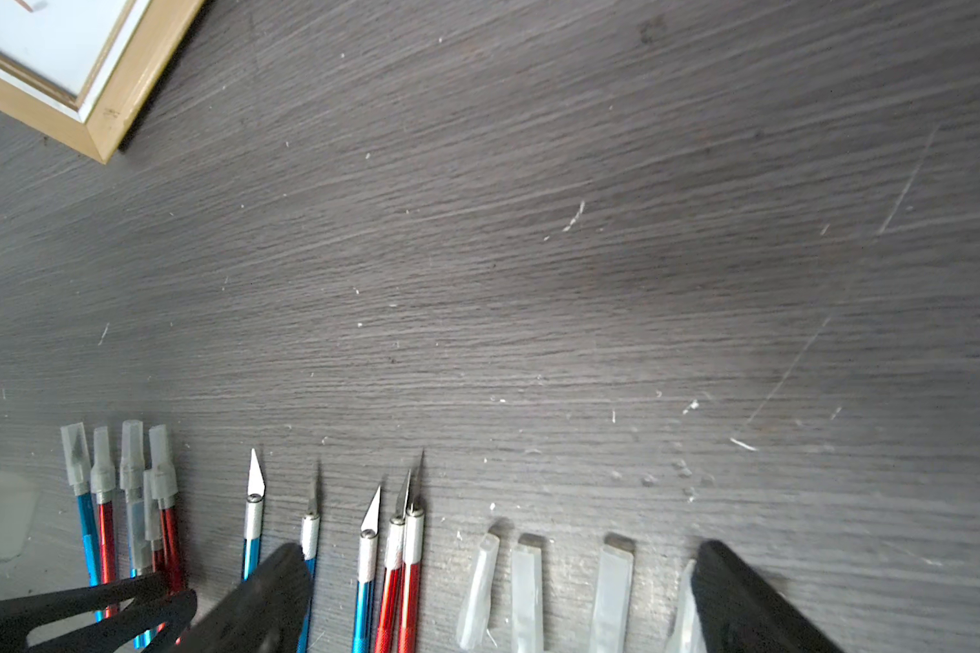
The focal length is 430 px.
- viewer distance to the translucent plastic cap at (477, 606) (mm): 176
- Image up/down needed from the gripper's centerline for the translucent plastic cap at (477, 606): down
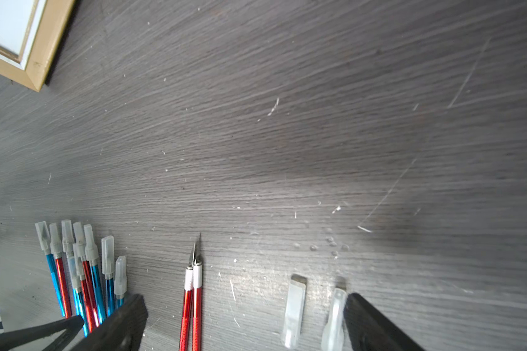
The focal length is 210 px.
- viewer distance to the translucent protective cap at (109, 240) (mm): 247
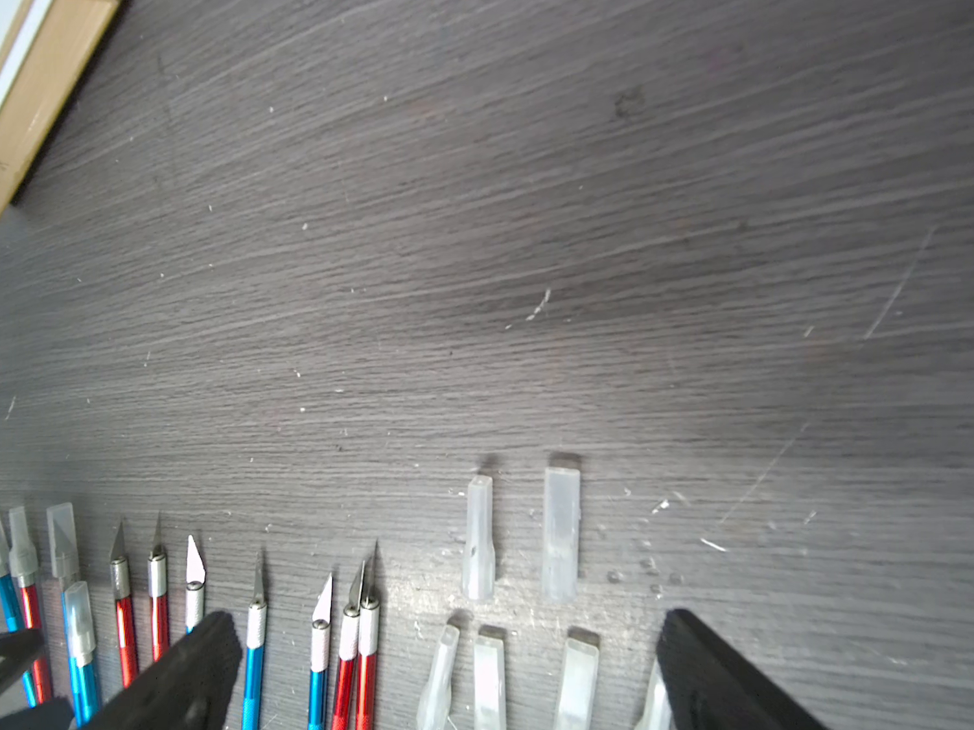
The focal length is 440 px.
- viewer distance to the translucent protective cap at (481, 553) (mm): 160
